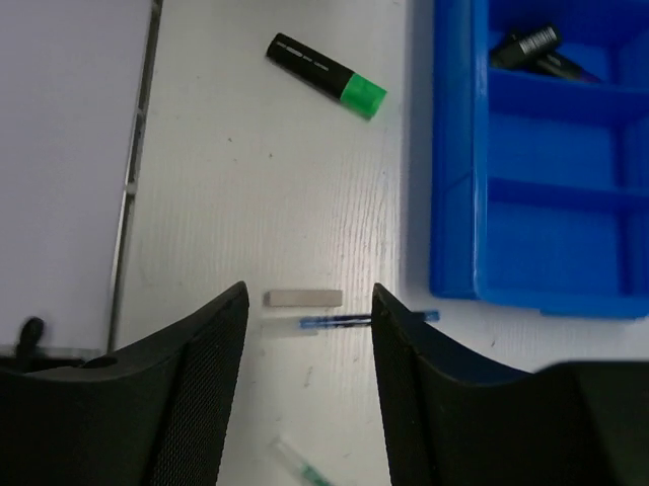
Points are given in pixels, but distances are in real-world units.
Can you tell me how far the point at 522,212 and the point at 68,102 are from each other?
0.38 metres

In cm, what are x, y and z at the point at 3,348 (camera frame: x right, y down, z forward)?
(-22.6, 7.0, 27.6)

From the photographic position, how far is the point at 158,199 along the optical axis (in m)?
0.31

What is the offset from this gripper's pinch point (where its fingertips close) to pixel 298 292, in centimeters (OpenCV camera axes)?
(-1.3, 1.5, 14.5)

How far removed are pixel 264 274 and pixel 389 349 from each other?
21.2 centimetres

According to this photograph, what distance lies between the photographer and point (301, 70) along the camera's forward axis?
0.33 meters

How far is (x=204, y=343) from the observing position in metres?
0.10

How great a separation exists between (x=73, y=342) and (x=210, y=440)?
23.4cm

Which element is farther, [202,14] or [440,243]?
[202,14]

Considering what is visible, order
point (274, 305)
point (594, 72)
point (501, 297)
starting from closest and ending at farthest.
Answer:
point (501, 297) → point (274, 305) → point (594, 72)

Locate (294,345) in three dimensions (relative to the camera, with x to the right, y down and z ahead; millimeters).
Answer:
(-23, 74, 306)

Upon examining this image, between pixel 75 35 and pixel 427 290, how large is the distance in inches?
13.80

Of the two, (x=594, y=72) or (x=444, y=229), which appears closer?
(x=444, y=229)

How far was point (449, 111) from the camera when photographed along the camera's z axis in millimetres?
316

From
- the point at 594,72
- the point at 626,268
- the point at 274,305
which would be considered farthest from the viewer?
the point at 594,72

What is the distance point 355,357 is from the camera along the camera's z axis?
31.1 cm

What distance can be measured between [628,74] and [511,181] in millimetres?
180

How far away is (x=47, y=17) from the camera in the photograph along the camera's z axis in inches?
12.35

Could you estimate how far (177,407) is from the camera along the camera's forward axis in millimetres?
80

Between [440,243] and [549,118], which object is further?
[549,118]

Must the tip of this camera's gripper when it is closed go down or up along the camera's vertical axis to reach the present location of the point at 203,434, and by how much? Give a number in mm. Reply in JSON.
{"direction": "down", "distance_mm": 30}

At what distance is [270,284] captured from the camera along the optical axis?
0.31m

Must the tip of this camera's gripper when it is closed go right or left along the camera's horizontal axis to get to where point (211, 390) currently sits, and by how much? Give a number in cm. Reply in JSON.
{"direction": "left", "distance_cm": 2.4}

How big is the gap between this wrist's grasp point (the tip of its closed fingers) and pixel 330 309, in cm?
16.7

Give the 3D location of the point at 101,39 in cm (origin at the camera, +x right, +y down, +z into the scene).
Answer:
(-18.0, -16.9, 31.7)

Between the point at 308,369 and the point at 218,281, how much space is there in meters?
0.10

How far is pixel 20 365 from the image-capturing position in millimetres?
271
